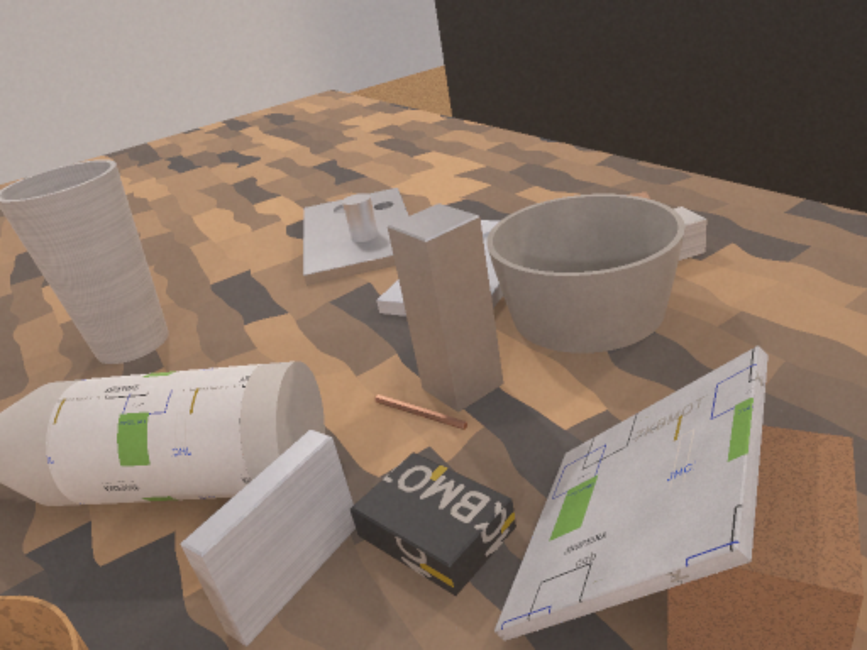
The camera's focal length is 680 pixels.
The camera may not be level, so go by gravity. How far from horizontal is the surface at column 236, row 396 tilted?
around 22°

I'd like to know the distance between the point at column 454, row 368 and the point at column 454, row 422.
around 2.5 cm

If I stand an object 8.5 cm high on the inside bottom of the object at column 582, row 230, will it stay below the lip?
nope

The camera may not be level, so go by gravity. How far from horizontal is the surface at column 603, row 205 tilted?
around 80°

